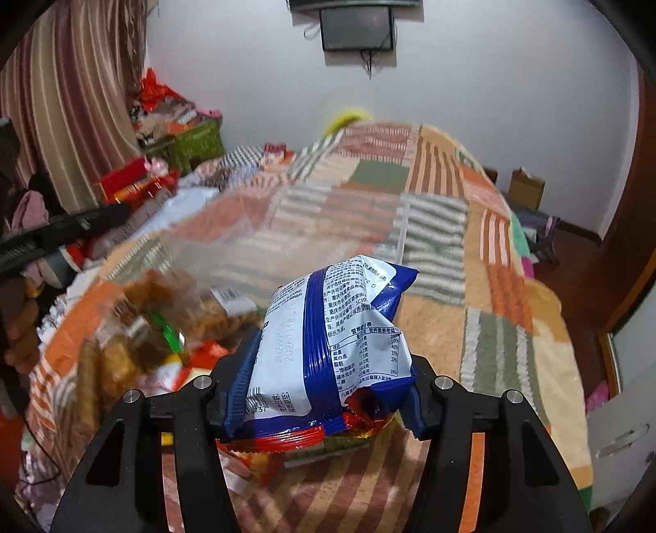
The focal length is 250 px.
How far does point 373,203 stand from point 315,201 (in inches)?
3.83

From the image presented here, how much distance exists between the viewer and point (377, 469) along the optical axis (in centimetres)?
13.3

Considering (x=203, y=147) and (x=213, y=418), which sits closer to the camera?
(x=213, y=418)

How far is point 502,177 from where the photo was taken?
4.100 feet

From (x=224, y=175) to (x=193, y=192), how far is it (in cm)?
17.0

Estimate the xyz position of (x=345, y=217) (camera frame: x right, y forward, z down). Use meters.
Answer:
(0.040, 0.398, -0.087)

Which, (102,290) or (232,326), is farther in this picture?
(102,290)

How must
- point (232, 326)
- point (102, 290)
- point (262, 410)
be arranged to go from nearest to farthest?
point (262, 410) < point (232, 326) < point (102, 290)

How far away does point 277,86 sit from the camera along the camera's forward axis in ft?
4.256

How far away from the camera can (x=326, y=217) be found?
0.406 meters

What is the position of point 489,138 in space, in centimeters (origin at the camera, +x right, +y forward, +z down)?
(102.1, 112.1, -80.7)

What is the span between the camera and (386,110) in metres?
1.247

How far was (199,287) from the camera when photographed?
224mm

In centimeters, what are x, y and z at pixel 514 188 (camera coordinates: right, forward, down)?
(106.5, 103.0, -46.0)

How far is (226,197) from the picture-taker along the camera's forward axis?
464mm

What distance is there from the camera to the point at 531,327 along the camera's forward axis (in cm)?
21.4

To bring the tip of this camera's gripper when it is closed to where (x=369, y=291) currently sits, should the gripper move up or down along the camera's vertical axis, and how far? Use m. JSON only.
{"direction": "up", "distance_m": 0.029}

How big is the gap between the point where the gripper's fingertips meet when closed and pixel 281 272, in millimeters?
183

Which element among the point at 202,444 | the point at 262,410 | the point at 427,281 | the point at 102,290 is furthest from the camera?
the point at 102,290

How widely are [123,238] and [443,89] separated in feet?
5.200

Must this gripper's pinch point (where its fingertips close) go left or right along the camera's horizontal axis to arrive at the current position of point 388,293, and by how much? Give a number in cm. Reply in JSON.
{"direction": "right", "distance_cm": 2.8}

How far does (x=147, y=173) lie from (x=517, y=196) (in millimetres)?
1931

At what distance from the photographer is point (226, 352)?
0.609 feet

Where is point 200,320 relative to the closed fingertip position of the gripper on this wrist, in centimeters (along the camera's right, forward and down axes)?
(-10.4, 7.0, 0.5)

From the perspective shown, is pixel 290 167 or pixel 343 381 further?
pixel 290 167

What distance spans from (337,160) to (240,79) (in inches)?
56.66

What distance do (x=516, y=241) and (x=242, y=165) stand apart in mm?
1034
